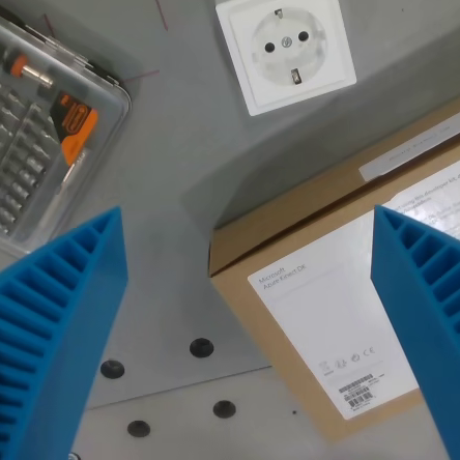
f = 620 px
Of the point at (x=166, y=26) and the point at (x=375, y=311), the point at (x=166, y=26) is lower.
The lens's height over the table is 15.1 in.
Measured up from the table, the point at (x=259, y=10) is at 1.9 in.
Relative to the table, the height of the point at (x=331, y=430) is 2.5 in.
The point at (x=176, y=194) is 0.0 in above the table.
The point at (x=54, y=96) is 0.8 in above the table.
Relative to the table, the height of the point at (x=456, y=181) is 2.5 in.
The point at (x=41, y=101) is 0.7 in above the table.
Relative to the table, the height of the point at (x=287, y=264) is 2.4 in.
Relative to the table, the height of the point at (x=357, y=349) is 2.5 in.
